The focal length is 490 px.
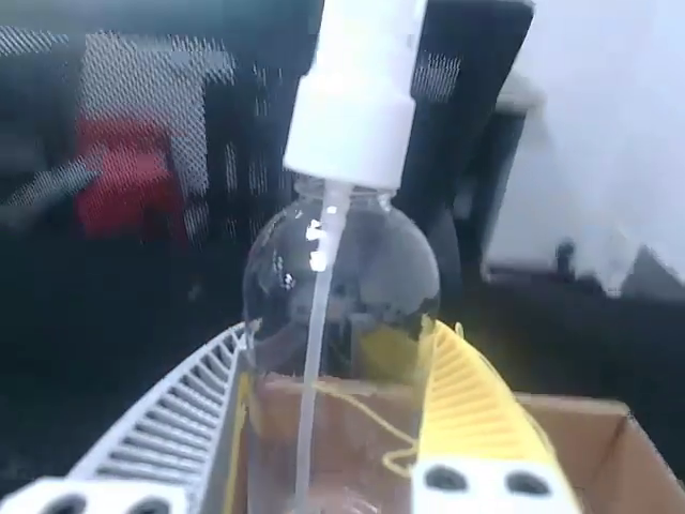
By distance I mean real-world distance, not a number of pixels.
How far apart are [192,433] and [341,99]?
64 mm

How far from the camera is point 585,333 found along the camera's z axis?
0.357 meters

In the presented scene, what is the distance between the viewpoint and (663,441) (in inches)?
10.70

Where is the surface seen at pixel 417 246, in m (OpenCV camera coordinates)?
(0.018, -0.001, 0.097)

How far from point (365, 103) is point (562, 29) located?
1552 millimetres

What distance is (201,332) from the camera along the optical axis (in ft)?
1.082

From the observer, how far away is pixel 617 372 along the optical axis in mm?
322

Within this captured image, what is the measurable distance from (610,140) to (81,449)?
1473 millimetres

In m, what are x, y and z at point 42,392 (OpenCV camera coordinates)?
(-0.159, 0.078, 0.269)

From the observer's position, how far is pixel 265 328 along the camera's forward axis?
0.097 meters

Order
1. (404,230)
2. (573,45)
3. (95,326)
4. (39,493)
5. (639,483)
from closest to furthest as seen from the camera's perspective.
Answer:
1. (39,493)
2. (404,230)
3. (639,483)
4. (95,326)
5. (573,45)

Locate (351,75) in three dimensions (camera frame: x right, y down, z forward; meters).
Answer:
(0.004, -0.030, 0.083)

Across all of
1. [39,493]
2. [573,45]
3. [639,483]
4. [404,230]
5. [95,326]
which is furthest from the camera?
[573,45]

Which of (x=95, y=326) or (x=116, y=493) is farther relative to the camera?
(x=95, y=326)

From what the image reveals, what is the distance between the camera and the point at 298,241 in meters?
0.092

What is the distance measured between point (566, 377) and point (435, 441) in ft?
0.871

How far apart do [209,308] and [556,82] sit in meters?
1.394

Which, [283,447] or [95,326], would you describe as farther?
[95,326]

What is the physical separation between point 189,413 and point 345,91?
0.210 feet

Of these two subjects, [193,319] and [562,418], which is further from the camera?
[193,319]

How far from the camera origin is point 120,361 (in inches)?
11.66

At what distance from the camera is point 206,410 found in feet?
0.300

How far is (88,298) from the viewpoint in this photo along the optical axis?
13.59 inches
